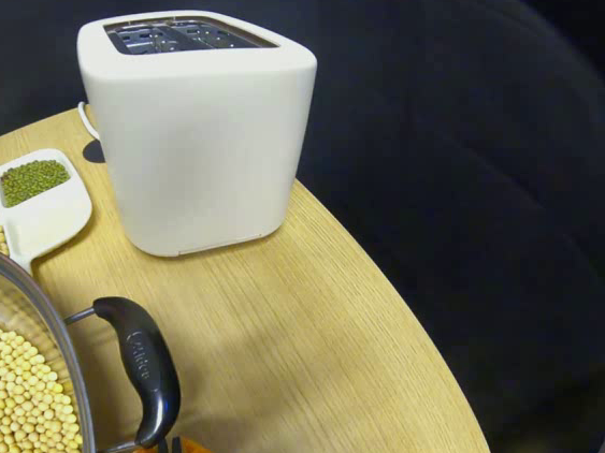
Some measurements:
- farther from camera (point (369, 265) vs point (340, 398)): Point (369, 265)
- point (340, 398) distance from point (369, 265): 10.2 cm
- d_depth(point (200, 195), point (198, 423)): 3.7 cm
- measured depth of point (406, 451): 15.8 cm
